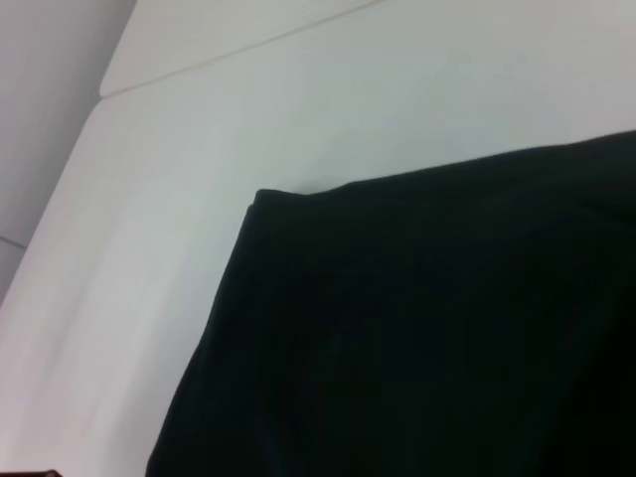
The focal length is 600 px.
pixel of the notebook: not found
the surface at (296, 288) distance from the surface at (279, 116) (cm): 16
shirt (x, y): (417, 327)
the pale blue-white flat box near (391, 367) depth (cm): pale blue-white flat box not found
